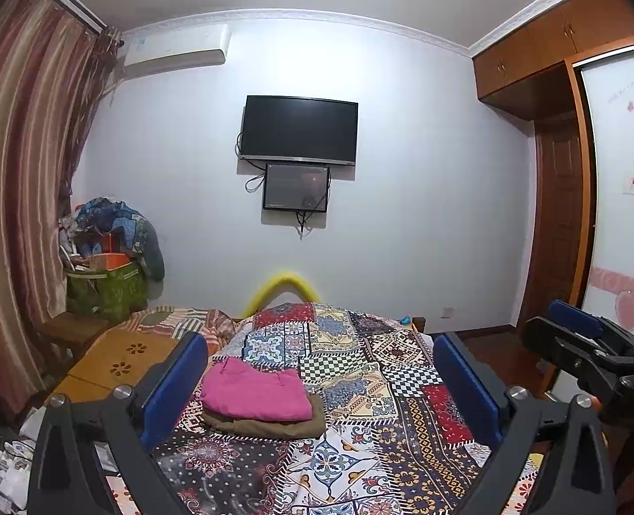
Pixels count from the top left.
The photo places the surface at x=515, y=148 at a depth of 1.8 meters.
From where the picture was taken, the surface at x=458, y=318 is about 2.0 meters away.
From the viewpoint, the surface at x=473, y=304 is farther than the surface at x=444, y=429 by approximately 1.6 meters.
